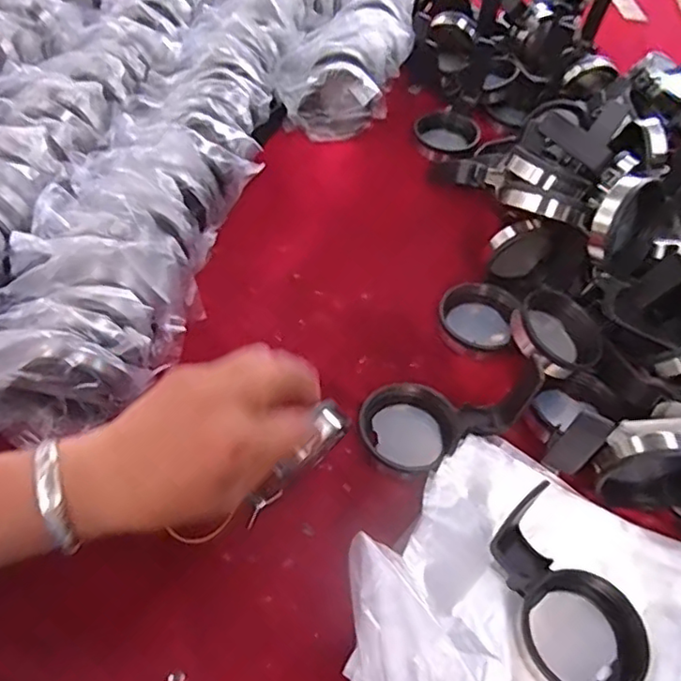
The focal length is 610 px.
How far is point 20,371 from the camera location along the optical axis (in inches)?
14.51

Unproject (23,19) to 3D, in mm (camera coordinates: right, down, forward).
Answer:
(-342, -346, 660)

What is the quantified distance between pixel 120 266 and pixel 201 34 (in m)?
0.358

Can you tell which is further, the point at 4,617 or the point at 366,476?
the point at 366,476

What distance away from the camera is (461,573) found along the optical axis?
0.385 metres

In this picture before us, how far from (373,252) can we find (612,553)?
0.324 meters

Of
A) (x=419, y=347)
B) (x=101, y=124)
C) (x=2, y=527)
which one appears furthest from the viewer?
(x=101, y=124)

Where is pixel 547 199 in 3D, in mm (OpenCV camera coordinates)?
(167, -114, 521)

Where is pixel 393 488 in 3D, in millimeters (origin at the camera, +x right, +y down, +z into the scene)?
(37, 106, 435)

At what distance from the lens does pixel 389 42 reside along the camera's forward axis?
0.727 metres

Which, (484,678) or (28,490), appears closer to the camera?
(28,490)

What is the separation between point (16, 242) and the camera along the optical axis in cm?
44.7

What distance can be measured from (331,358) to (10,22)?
1.698 feet

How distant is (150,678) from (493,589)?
216 mm

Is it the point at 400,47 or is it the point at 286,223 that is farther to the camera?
the point at 400,47

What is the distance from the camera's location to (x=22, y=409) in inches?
15.82

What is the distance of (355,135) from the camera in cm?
70.5

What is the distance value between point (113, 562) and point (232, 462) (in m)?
0.140

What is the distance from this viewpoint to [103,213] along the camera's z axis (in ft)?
1.531

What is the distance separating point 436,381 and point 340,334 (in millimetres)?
90

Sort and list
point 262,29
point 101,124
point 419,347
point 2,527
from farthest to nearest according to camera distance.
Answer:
point 262,29, point 101,124, point 419,347, point 2,527

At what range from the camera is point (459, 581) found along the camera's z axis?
381mm

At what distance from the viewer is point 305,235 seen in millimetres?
595
